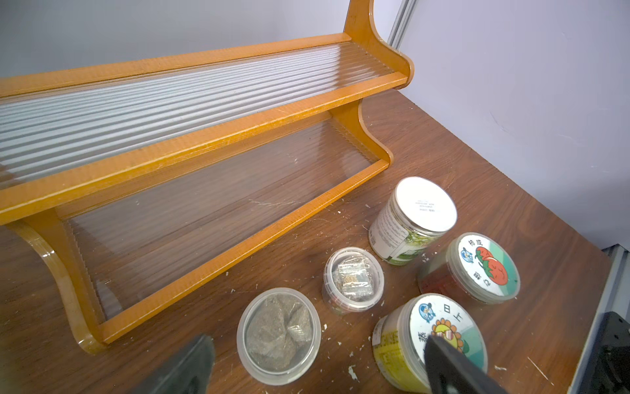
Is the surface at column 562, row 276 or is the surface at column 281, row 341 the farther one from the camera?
surface at column 562, row 276
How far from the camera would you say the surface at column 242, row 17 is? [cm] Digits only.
41.8
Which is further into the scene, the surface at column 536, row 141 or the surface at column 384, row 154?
surface at column 536, row 141
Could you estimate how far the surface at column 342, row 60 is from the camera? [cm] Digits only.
33.9
